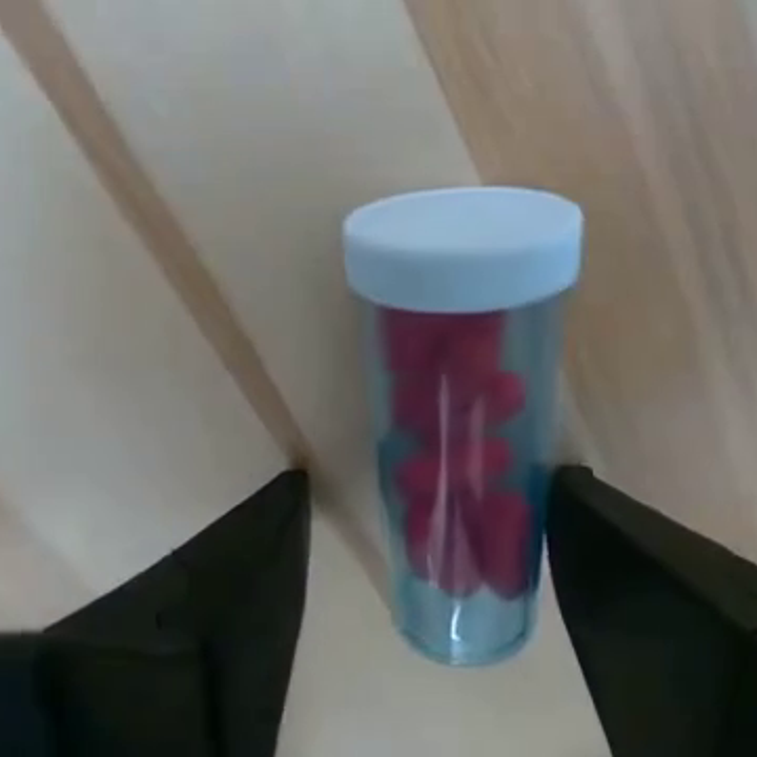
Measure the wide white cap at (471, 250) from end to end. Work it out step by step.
Real span ≈ 2.7 cm
Opposite edges: (345, 250), (581, 250)
Span in pixels = 581 − 345 = 236 px
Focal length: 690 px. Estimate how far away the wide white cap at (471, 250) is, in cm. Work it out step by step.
Depth = focal length × real span ÷ span in pixels = 690 × 2.7 ÷ 236 = 7.9 cm
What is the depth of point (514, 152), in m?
0.085
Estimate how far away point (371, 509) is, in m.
0.110
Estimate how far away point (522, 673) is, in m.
0.127
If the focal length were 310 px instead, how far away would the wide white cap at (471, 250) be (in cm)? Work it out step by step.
Depth = focal length × real span ÷ span in pixels = 310 × 2.7 ÷ 236 = 3.5 cm
